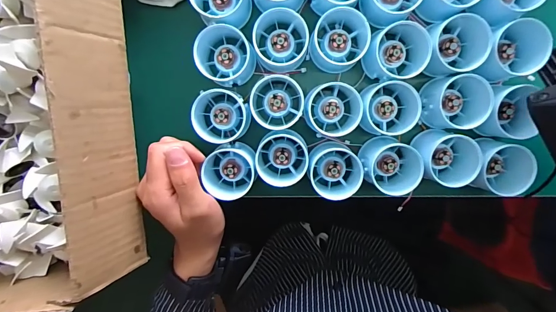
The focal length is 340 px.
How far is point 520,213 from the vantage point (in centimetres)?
73.2

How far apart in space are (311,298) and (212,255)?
0.765 feet

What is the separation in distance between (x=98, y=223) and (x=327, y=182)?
0.226m

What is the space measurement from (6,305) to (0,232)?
0.209 feet

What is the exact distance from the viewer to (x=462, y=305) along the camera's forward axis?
132.5 centimetres

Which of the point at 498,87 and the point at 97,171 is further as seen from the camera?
the point at 498,87

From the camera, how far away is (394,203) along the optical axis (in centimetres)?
61.2

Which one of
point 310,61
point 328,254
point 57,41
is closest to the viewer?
point 57,41

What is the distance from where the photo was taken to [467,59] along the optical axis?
1.120ft

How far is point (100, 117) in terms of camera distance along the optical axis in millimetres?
289

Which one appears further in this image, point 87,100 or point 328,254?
point 328,254

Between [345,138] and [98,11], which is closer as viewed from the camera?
[98,11]

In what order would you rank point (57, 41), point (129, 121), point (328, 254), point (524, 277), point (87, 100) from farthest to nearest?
point (524, 277) > point (328, 254) > point (129, 121) > point (87, 100) > point (57, 41)

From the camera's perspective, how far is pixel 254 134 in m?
0.373

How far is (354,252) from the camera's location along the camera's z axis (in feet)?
1.870

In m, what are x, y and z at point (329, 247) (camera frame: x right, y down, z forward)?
(0.089, 0.157, 0.571)

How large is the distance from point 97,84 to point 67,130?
0.155ft

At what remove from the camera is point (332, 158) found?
35.3 centimetres

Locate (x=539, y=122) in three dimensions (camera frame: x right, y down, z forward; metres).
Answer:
(0.221, -0.028, 0.281)

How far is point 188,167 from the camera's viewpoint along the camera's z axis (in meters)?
0.301

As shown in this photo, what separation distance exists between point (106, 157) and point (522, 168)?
400mm

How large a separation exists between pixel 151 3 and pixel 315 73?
185 millimetres

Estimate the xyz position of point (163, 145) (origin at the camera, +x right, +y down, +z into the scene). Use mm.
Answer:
(-105, -10, 310)
